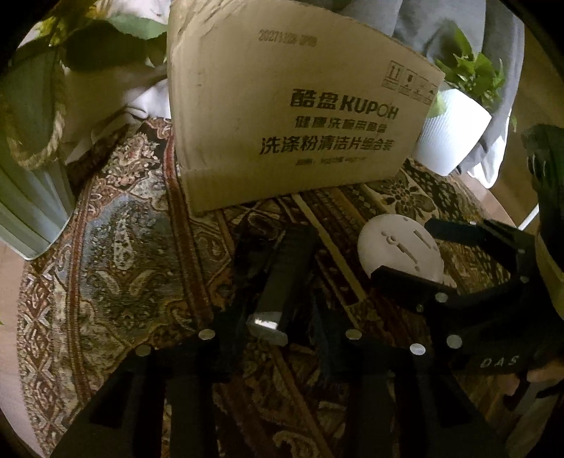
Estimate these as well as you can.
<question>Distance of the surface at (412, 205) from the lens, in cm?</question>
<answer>21.2</answer>
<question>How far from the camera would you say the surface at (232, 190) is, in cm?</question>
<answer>15.0</answer>
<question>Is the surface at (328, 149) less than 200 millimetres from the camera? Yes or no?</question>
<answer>yes</answer>
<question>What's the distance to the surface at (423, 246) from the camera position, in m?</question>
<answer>0.128</answer>
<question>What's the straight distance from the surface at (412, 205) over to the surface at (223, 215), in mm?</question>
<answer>203</answer>
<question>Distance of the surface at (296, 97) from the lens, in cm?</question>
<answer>10.6</answer>
